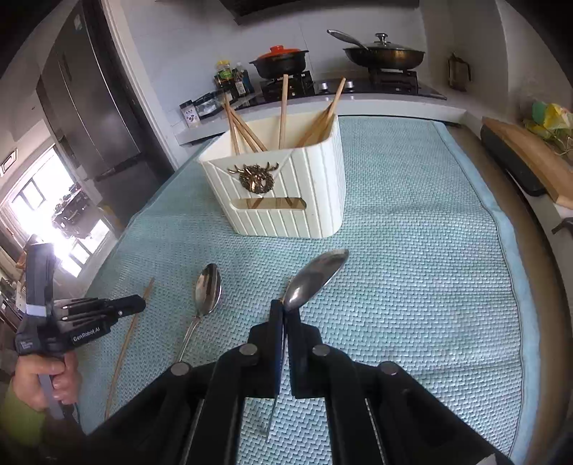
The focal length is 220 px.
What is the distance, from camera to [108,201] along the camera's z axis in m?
1.24

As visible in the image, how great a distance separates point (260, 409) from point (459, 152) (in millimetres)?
572

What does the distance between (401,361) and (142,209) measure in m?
0.62

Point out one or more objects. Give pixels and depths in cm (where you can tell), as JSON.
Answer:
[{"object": "black pot", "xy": [281, 61], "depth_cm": 62.1}, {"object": "metal spoon", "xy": [315, 277], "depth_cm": 11.7}, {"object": "wooden cutting board", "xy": [526, 157]}, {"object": "lidded pan", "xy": [385, 54]}, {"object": "dark fridge", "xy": [93, 107]}]

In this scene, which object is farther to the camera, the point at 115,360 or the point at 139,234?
the point at 139,234

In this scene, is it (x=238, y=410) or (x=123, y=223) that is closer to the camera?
(x=238, y=410)

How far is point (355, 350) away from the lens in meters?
0.18

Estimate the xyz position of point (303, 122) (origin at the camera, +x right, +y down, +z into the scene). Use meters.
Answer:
(0.029, -0.176, 0.273)

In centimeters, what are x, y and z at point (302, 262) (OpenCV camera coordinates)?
(2.3, 1.8, 26.3)

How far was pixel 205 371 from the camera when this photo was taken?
0.234ft

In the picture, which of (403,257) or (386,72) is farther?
(386,72)

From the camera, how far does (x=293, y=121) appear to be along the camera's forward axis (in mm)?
278

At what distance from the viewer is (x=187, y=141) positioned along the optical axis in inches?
29.77

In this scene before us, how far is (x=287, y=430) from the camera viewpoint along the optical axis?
0.14 m

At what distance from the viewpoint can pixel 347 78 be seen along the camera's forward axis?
32.46 inches

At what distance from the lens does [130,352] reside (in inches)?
9.01

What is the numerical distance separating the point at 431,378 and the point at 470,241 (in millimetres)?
183

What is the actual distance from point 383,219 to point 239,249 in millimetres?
201
